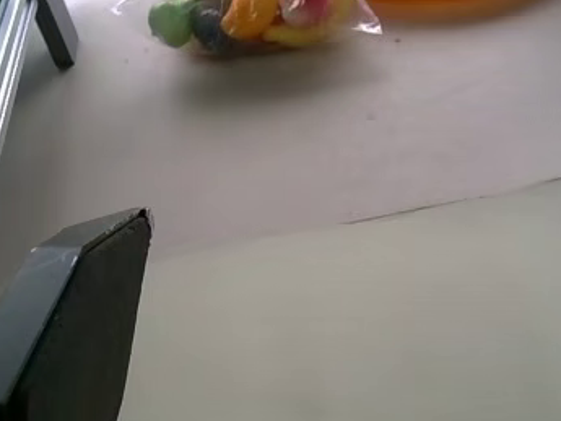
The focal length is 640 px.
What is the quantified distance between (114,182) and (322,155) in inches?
4.48

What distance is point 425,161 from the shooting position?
325 mm

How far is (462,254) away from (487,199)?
0.036 m

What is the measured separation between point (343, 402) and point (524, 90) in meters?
0.211

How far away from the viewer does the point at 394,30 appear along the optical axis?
417mm

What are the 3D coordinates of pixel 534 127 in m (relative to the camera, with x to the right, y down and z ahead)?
(0.132, -0.043, 0.328)

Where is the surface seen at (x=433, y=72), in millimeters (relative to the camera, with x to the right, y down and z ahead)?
(91, -82, 377)

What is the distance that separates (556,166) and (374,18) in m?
0.150

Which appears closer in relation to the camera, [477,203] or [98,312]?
[98,312]

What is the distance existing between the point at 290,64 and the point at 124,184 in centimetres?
13.1

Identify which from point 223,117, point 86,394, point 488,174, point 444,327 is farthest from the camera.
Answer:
point 223,117

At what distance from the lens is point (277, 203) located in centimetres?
32.2

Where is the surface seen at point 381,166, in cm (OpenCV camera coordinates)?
(5.2, -2.3, 32.8)

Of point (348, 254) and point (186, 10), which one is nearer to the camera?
point (348, 254)

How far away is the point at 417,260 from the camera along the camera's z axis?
280 mm

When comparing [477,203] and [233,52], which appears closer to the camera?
[477,203]

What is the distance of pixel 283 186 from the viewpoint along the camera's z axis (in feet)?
1.082

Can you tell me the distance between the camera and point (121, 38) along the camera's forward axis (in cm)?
46.9

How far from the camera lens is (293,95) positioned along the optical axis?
38.4 cm

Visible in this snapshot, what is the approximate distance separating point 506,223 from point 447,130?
7.2 cm

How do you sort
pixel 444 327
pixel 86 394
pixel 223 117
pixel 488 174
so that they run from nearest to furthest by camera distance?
1. pixel 86 394
2. pixel 444 327
3. pixel 488 174
4. pixel 223 117

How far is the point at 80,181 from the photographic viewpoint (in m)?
0.362

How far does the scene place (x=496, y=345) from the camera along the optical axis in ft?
0.798
